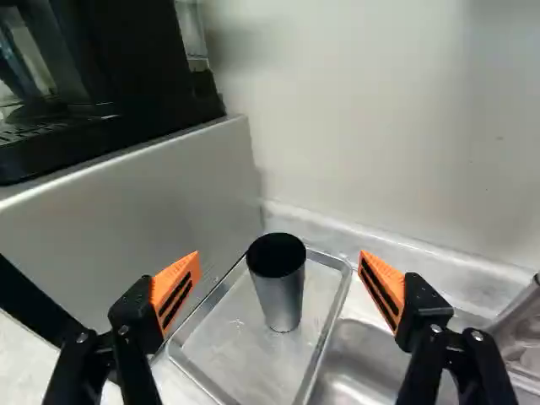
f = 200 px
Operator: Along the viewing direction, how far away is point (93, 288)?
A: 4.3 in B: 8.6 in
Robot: B
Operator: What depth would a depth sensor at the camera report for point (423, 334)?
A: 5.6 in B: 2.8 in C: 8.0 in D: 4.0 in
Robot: D
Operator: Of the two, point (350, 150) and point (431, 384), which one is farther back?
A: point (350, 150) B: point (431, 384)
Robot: A
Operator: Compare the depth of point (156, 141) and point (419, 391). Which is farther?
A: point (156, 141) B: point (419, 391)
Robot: A
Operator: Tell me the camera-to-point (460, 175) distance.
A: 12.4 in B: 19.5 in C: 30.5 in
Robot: A
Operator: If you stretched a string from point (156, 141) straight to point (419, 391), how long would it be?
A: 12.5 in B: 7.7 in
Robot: A
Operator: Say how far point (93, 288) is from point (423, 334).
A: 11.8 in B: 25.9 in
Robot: A
